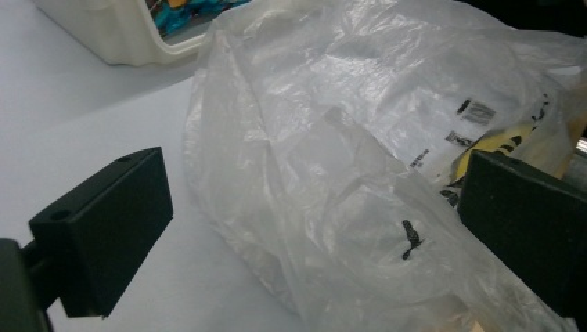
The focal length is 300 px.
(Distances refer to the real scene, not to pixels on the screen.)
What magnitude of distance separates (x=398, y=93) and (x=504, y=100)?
10.5 centimetres

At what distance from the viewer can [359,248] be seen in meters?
0.16

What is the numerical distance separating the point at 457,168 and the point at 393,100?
0.09m

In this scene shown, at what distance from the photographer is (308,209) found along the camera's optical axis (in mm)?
176

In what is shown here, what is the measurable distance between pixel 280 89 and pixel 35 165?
17.2 centimetres

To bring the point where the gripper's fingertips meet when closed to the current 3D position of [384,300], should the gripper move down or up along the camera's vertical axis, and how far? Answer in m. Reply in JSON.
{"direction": "down", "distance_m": 0.058}

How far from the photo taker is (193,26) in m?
0.30

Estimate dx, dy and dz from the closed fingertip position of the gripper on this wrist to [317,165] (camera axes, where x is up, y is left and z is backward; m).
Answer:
(0.003, -0.006, -0.089)

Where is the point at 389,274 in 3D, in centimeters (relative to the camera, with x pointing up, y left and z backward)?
(-5.1, -4.5, -14.2)

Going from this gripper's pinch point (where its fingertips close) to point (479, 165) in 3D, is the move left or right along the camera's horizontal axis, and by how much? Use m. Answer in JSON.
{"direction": "right", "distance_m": 0.042}

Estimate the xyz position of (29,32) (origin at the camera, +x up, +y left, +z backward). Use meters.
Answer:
(0.118, 0.232, -0.262)

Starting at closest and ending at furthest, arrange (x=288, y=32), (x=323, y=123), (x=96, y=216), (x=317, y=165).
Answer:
1. (x=96, y=216)
2. (x=317, y=165)
3. (x=323, y=123)
4. (x=288, y=32)

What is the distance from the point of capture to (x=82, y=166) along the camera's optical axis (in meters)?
0.18

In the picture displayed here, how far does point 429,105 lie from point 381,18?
0.12m

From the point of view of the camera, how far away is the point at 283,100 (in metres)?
0.24

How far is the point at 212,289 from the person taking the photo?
14.5 centimetres

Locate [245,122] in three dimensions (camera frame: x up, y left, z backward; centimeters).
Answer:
(2.1, 2.3, -14.4)

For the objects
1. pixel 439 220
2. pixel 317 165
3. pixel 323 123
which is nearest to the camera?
pixel 439 220

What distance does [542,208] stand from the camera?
0.220 feet

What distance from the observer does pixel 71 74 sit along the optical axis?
23.5 cm

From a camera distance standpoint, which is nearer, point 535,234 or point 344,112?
point 535,234

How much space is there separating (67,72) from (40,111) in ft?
0.15

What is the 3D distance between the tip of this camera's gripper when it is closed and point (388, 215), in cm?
6.9

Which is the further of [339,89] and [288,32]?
[288,32]

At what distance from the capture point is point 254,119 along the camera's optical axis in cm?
14.3

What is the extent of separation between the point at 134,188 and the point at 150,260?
0.09 metres

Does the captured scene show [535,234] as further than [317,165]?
No
